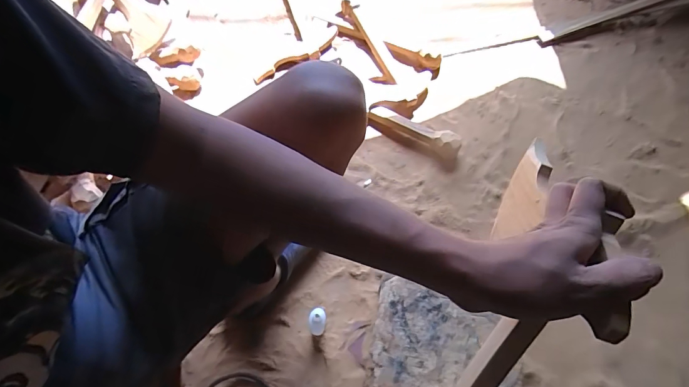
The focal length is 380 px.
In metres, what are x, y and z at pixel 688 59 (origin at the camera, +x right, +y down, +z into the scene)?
(0.868, -0.337, 0.952)

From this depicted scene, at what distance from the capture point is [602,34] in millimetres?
973

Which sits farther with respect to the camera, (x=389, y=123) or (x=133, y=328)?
(x=389, y=123)

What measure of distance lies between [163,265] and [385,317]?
12.17 inches

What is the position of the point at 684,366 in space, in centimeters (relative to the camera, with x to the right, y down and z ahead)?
(59.9, 30.4, 66.5)

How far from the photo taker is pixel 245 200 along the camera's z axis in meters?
0.287

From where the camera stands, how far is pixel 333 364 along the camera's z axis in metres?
0.665

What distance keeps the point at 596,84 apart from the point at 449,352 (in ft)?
2.480

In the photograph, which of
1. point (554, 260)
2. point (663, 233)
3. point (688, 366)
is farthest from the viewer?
point (663, 233)

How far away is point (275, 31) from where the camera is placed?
1024 mm

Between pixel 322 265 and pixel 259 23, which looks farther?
pixel 259 23

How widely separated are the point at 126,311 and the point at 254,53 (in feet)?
2.792

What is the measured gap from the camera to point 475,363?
1.193 feet

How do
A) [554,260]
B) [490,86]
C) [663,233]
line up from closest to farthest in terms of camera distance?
[554,260], [663,233], [490,86]

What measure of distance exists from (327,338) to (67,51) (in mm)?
596

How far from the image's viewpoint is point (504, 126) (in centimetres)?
87.3

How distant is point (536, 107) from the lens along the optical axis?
884mm

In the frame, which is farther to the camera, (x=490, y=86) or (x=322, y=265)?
(x=490, y=86)

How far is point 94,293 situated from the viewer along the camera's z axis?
1.228 ft

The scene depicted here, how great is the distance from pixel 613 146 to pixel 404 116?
1.498 ft

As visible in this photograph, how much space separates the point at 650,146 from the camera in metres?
0.829

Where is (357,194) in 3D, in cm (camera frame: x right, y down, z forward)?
(1.0, 0.1, 28.2)

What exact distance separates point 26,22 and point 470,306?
32.3 centimetres
